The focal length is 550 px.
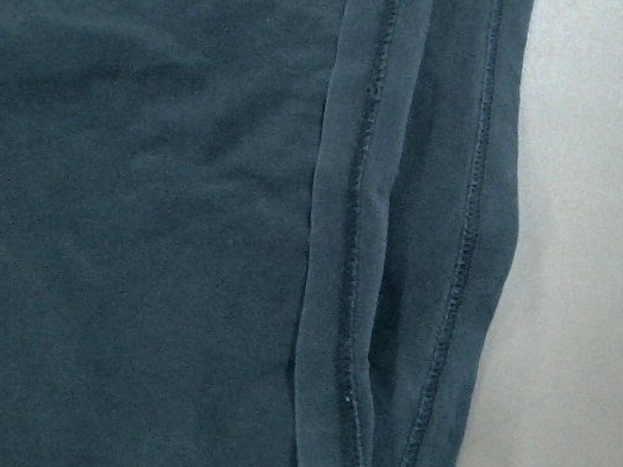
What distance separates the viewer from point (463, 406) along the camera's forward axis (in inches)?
7.88

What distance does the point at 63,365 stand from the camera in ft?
0.620

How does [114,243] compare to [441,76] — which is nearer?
[114,243]

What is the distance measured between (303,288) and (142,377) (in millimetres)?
64

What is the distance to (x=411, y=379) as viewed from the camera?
0.649 ft

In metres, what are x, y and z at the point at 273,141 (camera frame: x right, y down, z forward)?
(-0.014, -0.035, 0.212)

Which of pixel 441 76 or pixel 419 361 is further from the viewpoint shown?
pixel 441 76

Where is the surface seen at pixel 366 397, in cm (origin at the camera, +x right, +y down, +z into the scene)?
(1.9, 5.8, 19.3)

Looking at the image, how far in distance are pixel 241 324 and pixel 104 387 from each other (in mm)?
50

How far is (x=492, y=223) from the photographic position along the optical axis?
0.207 metres

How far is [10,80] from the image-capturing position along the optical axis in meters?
0.204

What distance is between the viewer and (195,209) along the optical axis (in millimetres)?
205

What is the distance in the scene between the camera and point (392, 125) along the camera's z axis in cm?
21.3

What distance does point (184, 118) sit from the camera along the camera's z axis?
0.690 ft

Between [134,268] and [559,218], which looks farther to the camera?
[559,218]

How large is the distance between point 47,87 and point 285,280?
0.112 m

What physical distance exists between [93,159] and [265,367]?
9.8 cm

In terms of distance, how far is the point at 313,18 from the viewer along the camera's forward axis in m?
0.222

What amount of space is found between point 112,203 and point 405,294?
112 mm

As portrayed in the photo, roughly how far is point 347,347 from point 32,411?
0.354 feet

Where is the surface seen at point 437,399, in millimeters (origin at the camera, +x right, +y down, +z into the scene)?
(46, 61, 198)
